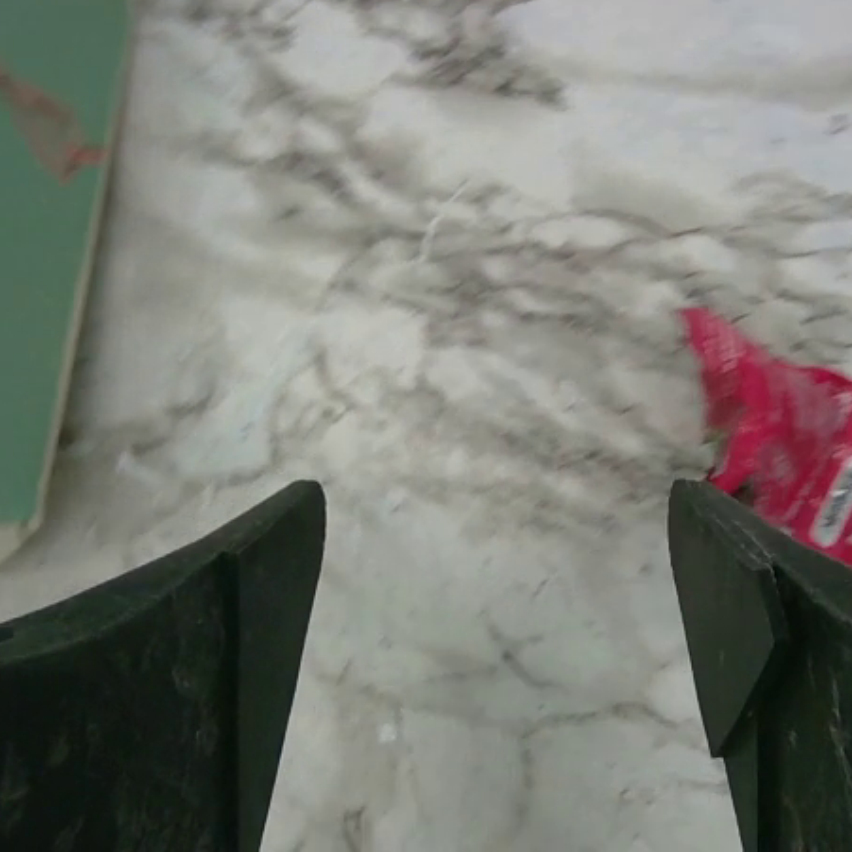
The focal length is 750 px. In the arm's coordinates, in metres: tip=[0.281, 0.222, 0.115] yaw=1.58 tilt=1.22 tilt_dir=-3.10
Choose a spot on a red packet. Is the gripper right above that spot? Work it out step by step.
Red packet: at (826, 460)
Where the gripper would land: (534, 558)
Gap right in the image ≈ 0.088 m
Gap up in the image ≈ 0.023 m
Image right, in the arm's axes = (cos(yaw), sin(yaw)) = (cos(1.58), sin(1.58)) = (-0.009, 1.000)
Image up, in the arm's axes = (-sin(yaw), cos(yaw)) = (-1.000, -0.009)
Move = gap right × image right + gap up × image up = 0.088 × (-0.009, 1.000) + 0.023 × (-1.000, -0.009) = (-0.024, 0.088) m
Target = tip + move = (0.281, 0.222) + (-0.024, 0.088) = (0.257, 0.310) m
Length of the move = √((-0.024)² + 0.088²) = 0.091 m
Lined up (within 0.02 m)? 0.091 ≥ 0.02, so no
